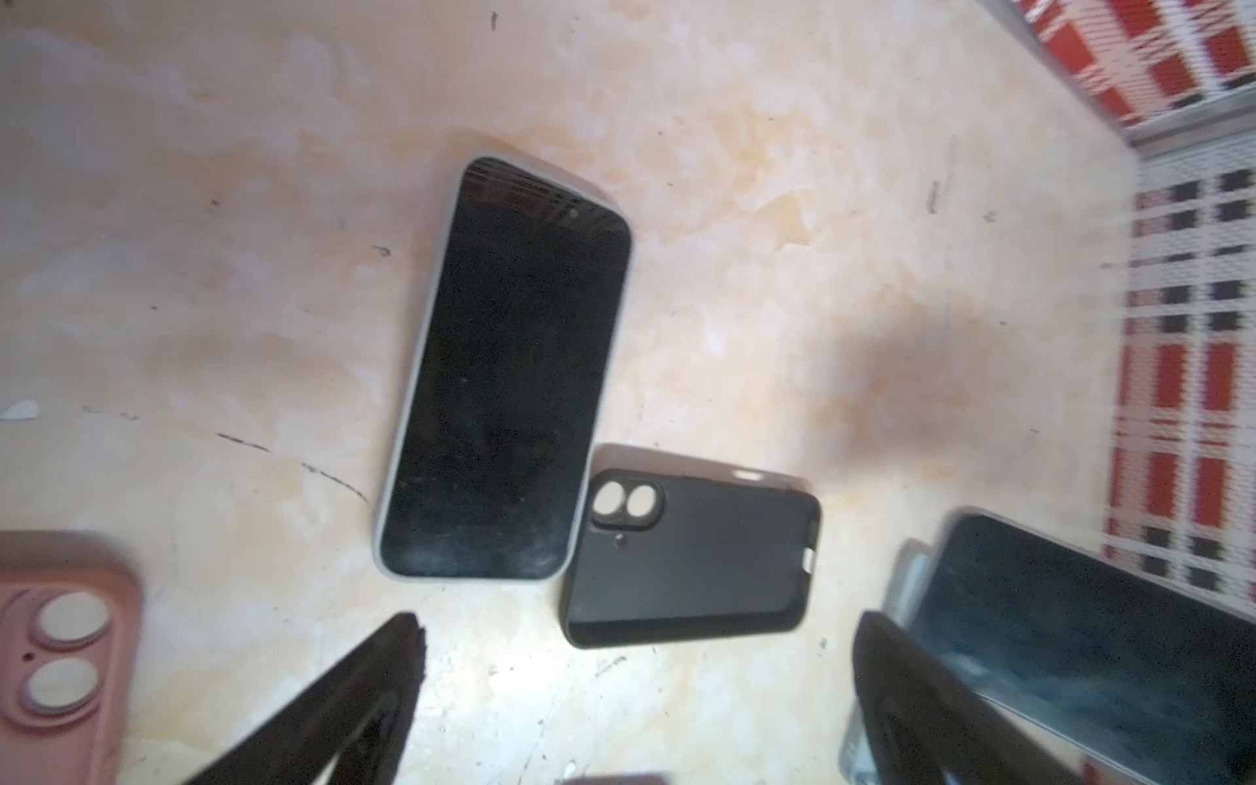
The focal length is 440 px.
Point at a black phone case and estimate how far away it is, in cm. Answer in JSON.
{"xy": [691, 574], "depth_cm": 22.3}
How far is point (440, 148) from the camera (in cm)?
16.4
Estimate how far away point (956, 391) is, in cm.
33.1
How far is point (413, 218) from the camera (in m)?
0.161
